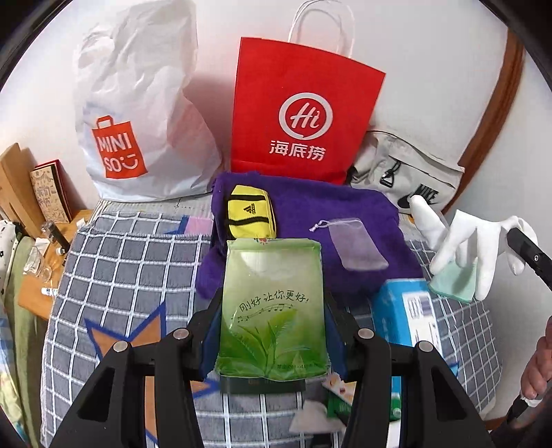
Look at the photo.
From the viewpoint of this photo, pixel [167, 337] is 0.07 metres away.
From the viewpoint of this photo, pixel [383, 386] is 0.05 metres away.
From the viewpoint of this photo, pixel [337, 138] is 0.32 metres away.
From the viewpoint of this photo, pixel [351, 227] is 0.35 metres away.
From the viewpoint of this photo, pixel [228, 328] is 0.09 metres away.
